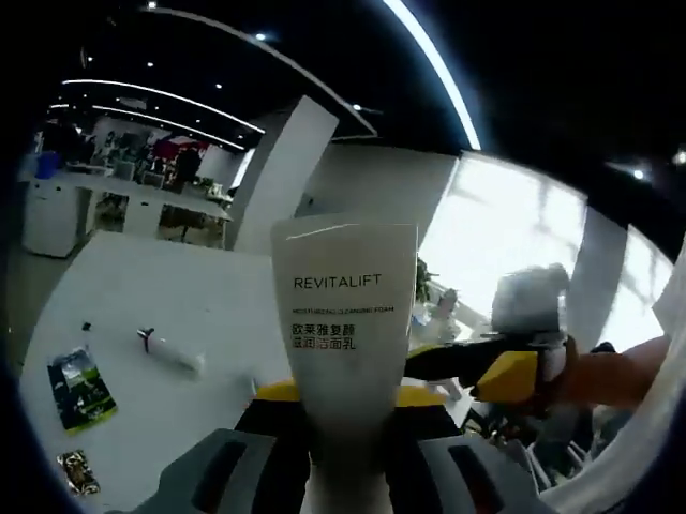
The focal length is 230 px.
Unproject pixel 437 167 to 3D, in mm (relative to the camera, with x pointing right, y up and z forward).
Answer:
(1107, 1428, 2491)

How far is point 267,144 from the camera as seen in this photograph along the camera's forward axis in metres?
2.35

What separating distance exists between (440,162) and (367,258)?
3059 mm

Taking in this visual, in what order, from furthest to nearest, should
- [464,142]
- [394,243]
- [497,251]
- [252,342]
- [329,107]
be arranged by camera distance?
[329,107] > [464,142] > [497,251] > [252,342] > [394,243]

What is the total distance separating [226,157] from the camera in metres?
4.59

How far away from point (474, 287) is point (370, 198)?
1781mm

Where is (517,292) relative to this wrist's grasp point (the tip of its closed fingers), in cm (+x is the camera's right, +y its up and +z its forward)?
(15.4, 3.8, 4.2)

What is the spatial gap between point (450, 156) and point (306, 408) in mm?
3113

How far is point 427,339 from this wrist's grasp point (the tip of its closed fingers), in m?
0.94

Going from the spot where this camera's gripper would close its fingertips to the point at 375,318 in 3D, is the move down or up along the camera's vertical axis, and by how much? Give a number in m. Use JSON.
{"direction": "up", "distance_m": 0.038}

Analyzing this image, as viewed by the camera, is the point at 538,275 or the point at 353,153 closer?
the point at 538,275

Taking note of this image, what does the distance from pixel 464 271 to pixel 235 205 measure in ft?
9.71

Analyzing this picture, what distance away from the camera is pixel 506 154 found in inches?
78.19

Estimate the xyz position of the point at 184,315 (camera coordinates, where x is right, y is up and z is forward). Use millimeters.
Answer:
(-403, -87, 437)

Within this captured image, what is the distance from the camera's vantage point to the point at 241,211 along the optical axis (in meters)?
2.48

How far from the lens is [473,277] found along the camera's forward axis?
7.319 feet

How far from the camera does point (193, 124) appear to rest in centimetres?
359.4

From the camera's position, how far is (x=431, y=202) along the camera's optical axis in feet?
8.28

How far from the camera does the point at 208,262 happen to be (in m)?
0.78

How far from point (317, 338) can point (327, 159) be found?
13.184 feet

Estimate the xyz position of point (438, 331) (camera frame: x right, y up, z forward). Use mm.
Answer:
(404, -240, 971)

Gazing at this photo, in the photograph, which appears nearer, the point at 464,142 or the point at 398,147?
the point at 464,142

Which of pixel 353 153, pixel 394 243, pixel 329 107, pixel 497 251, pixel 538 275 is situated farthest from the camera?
pixel 353 153

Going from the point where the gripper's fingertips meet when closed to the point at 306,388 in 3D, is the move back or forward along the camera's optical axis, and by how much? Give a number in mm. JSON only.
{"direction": "back", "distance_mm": 48}

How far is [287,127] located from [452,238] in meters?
2.36

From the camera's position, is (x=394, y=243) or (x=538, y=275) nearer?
(x=394, y=243)

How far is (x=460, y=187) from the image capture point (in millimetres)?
2357
